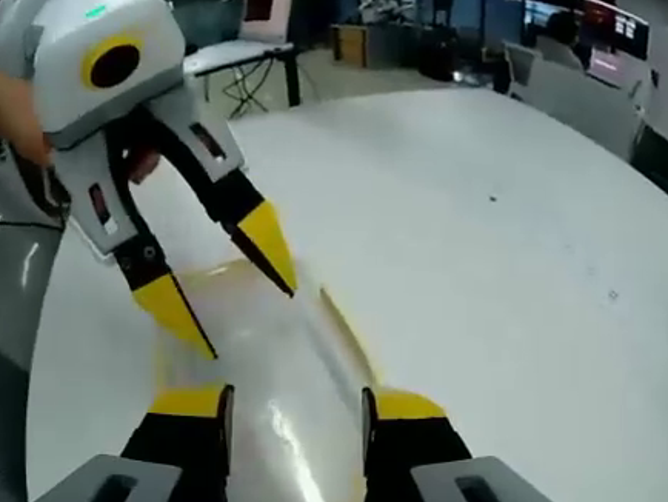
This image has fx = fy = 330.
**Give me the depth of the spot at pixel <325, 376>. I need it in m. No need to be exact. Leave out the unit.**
0.23

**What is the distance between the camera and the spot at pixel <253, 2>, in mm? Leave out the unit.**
684

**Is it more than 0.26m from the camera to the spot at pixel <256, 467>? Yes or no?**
no

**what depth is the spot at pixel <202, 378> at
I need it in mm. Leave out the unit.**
226

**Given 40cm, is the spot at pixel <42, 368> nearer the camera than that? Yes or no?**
yes

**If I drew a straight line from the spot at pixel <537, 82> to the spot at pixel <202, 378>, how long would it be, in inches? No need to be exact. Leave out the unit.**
54

